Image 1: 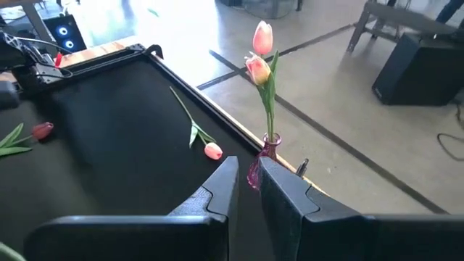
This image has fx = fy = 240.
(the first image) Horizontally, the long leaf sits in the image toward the left.
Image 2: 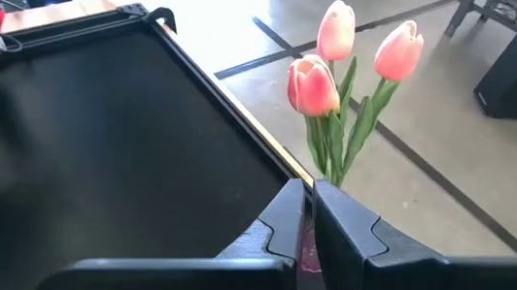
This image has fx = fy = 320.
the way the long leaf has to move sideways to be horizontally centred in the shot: left.
